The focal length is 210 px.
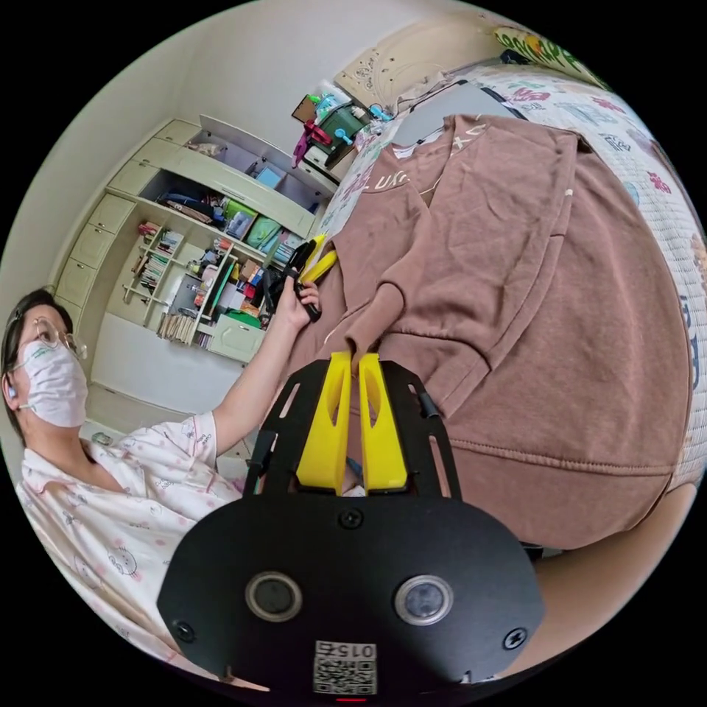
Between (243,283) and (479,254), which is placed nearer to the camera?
(479,254)

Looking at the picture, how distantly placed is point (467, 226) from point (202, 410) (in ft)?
10.773

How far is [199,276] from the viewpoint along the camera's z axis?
6.715 feet

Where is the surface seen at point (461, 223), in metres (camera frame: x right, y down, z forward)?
(0.136, -0.173, 0.210)

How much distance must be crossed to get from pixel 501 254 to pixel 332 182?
2487 millimetres

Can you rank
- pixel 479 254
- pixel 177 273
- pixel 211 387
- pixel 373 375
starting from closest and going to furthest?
pixel 373 375 < pixel 479 254 < pixel 177 273 < pixel 211 387

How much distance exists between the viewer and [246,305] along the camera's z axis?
2404 millimetres

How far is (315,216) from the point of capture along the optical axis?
2.465 m

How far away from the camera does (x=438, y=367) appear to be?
0.602 ft

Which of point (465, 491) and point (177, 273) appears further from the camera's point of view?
point (177, 273)

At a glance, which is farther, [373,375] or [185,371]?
[185,371]

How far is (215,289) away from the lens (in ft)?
6.575

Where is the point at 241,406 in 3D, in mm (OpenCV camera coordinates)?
(-231, 96, 382)

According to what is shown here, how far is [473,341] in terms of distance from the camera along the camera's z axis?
157mm

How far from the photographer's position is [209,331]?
6.467ft

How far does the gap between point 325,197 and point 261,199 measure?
94.9 centimetres

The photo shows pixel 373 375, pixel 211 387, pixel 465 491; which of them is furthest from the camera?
pixel 211 387

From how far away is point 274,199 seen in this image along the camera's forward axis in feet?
6.745

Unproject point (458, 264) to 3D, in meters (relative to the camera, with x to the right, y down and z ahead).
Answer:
(0.117, -0.107, 0.203)

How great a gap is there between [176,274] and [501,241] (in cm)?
314.2

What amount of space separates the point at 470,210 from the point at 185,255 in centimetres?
321.0

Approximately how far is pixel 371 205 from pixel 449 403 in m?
0.475

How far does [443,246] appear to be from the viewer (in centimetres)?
22.5
